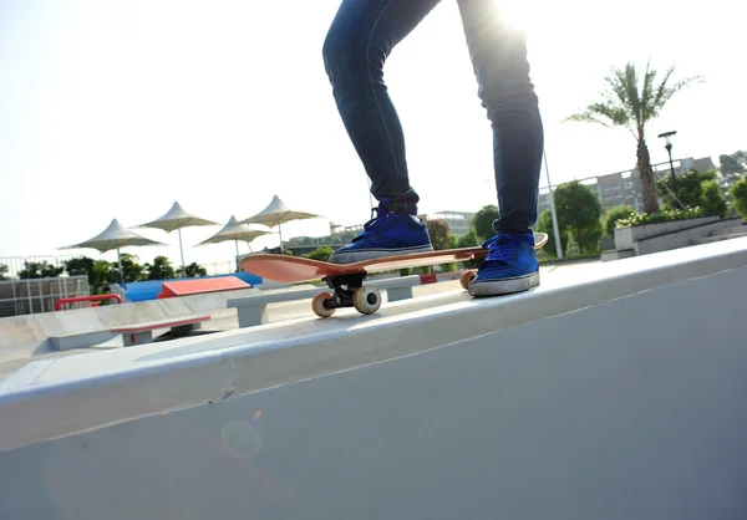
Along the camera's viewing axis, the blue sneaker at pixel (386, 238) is 1.45 metres out.
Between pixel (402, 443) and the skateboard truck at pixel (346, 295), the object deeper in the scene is the skateboard truck at pixel (346, 295).
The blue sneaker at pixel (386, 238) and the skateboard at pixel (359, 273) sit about 0.11 metres from each other.
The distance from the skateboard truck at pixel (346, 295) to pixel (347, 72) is 0.53 metres.
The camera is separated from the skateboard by 1.43 metres.
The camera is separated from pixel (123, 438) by 1.08 metres.
